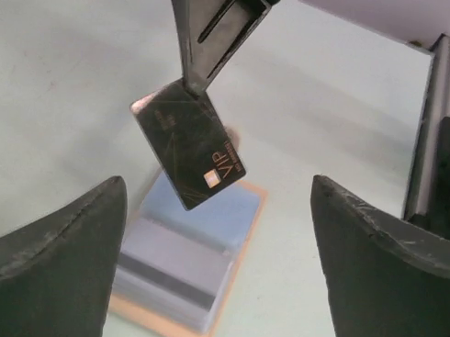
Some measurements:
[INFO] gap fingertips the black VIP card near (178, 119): 13.0 centimetres
